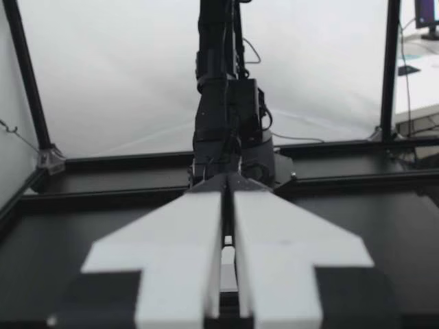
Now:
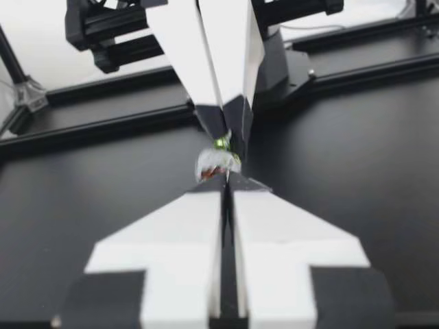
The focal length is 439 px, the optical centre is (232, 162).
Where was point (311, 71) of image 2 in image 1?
[293, 174]
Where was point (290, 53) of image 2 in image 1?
[277, 156]
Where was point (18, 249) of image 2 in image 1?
[33, 288]
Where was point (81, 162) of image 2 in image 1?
[93, 223]
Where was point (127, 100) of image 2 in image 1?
[136, 176]
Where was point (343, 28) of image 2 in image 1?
[322, 142]
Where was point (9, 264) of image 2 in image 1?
[26, 300]
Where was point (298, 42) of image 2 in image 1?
[285, 148]
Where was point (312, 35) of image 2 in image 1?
[297, 145]
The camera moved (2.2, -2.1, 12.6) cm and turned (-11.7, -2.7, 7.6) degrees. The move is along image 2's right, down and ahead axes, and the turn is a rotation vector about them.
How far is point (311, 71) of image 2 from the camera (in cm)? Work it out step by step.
Match in image 1: (293, 174)
Lens distortion: small
With the camera's turn undone = (293, 174) rotated by (11.7, 2.7, -7.6) degrees = (311, 74)
Shift in y = 74 - 71 = 3 px, too small to triangulate
Depth by eye ≈ 63.7 cm
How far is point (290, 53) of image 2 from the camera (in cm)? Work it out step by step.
Match in image 1: (277, 156)
Lens distortion: small
With the camera's turn undone = (277, 156) rotated by (11.7, 2.7, -7.6) degrees = (292, 57)
Shift in y = 57 - 53 = 4 px, too small to triangulate
Depth by eye ≈ 70.5 cm
